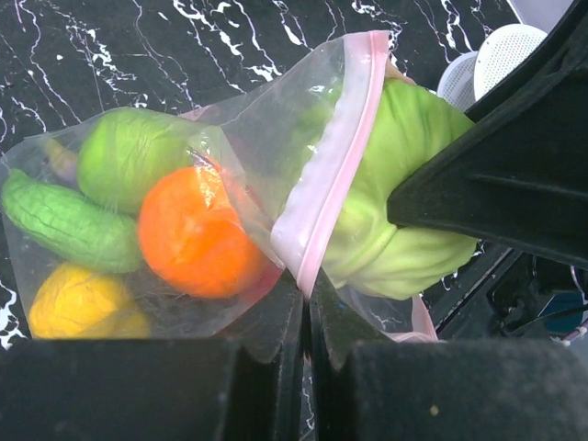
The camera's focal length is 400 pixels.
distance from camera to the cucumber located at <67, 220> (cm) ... 26.1
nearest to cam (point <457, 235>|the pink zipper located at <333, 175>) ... pink zipper located at <333, 175>
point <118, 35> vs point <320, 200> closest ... point <320, 200>
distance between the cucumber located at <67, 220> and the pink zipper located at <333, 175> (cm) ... 21.0
